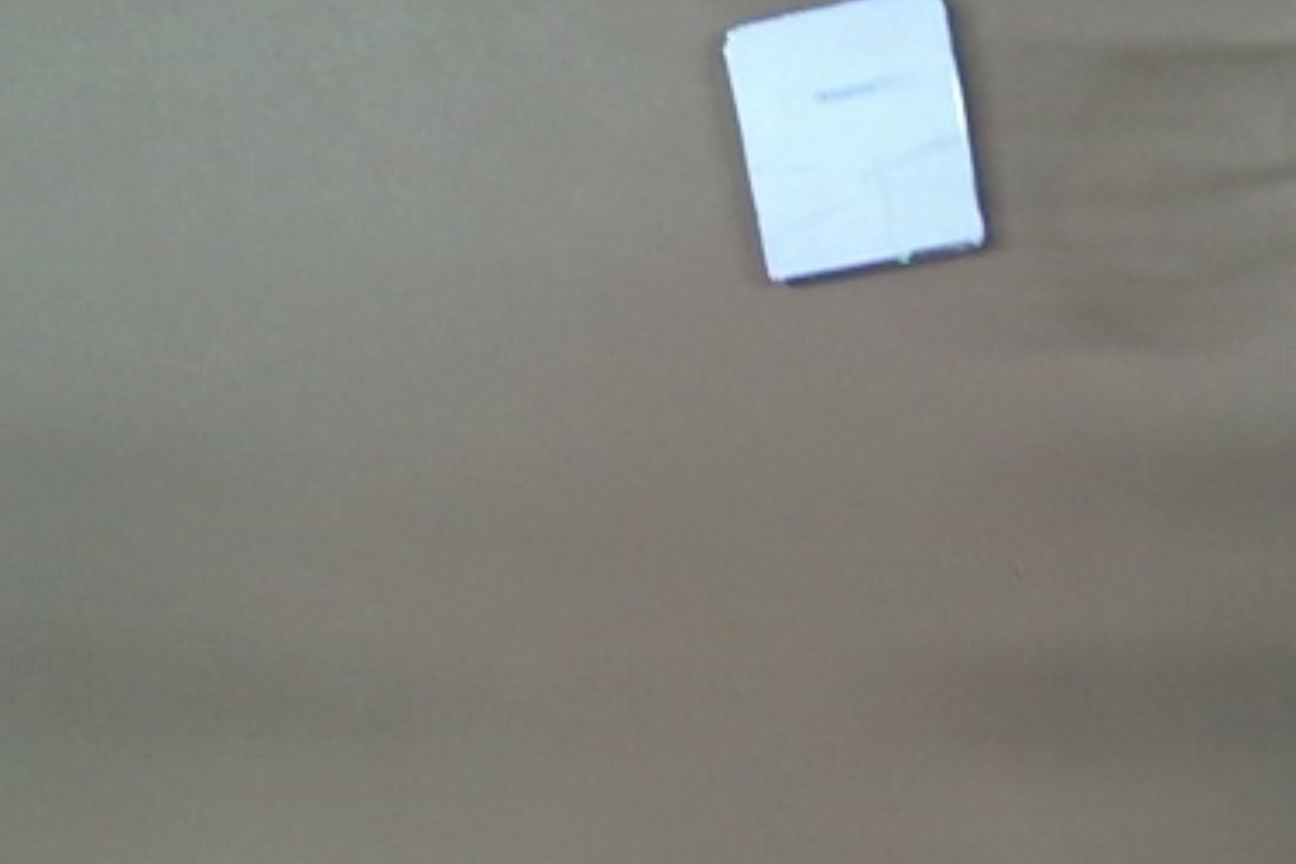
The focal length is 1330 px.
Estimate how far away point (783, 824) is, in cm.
51.7
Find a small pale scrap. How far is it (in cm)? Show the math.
Location: (848, 90)
Edges: (831, 6), (880, 261)
Apparent size = sqrt((880 - 831)^2 + (261 - 6)^2) = 260 px
Actual size: about 8.6 cm
Depth = focal length * actual size / apparent size = 1330 * 8.6 / 260 = 44.0 cm
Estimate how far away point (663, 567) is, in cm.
49.8
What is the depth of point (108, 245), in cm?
48.9
